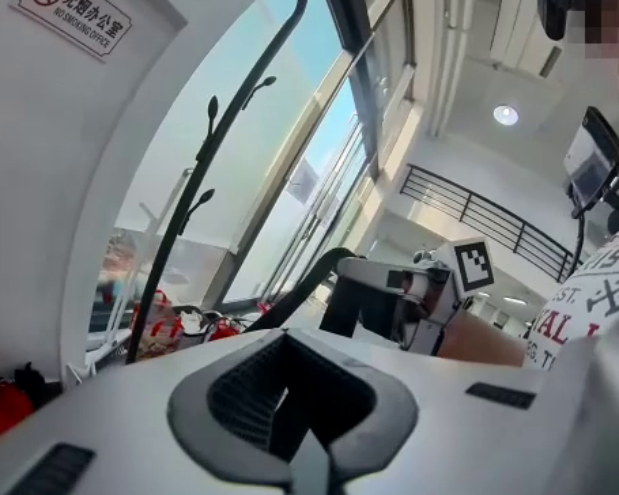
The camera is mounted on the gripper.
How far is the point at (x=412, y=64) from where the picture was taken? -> 280 centimetres
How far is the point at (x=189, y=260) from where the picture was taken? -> 113 centimetres
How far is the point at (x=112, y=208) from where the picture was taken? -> 36 centimetres
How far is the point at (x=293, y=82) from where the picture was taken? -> 108 centimetres
